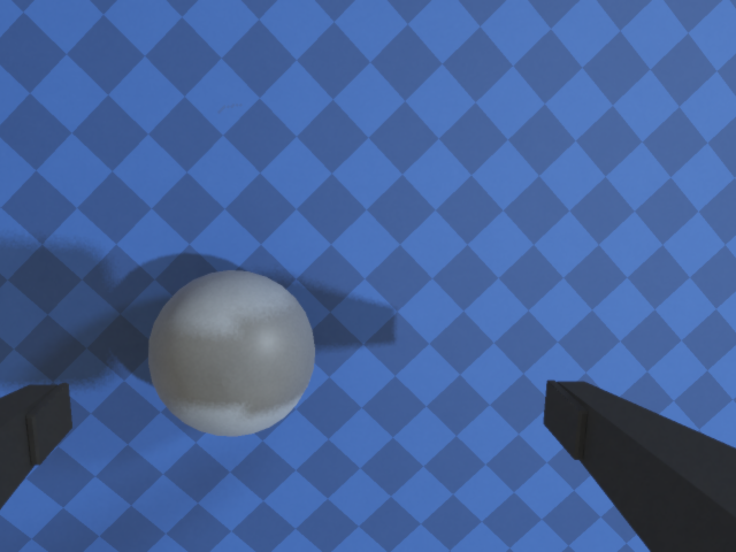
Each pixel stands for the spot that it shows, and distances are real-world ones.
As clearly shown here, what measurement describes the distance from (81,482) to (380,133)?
0.138 meters

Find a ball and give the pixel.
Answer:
(231, 353)

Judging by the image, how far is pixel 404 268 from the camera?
17.5 centimetres

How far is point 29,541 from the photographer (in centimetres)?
17.4

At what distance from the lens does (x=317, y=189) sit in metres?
0.167

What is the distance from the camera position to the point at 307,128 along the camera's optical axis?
0.536 feet

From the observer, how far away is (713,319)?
7.64 inches

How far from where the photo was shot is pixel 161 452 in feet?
0.574

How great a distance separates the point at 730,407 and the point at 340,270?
0.138 meters

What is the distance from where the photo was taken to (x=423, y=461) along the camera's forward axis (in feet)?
0.618

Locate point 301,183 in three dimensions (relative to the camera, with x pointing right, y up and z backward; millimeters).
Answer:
(-19, 27, -166)

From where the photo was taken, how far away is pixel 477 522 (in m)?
0.196

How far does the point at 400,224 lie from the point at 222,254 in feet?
0.174

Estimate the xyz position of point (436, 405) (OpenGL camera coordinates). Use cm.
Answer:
(2.1, -4.1, -18.5)

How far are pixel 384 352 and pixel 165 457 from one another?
0.075 metres
